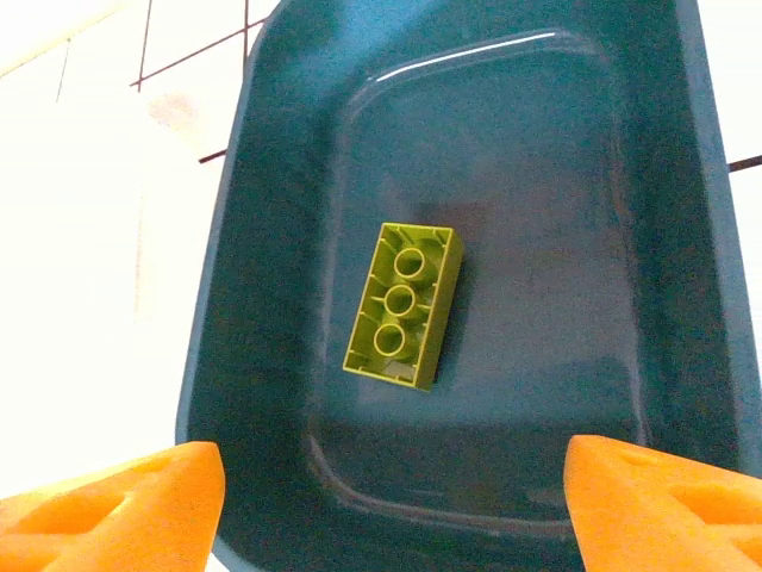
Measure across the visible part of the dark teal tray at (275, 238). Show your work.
Real size ≈ 16.3 cm
Opposite edges: (200, 286), (745, 286)
Apparent size = 745 − 200 = 545 px
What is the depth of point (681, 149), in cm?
13.3
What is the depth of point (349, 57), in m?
0.23
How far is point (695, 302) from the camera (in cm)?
12.5
